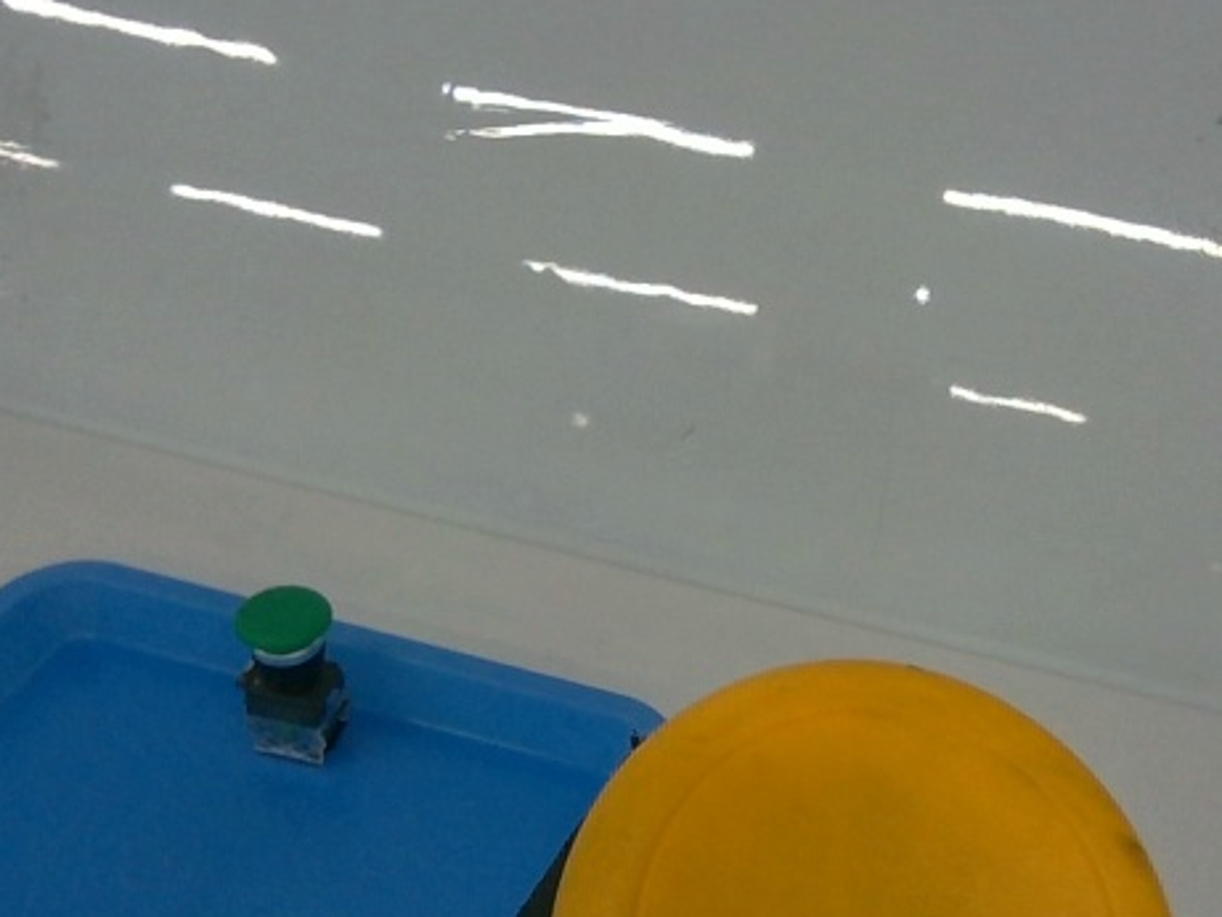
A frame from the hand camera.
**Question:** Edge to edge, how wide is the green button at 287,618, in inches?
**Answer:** Roughly 1.5 in

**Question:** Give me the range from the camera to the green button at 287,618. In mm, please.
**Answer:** Roughly 431 mm

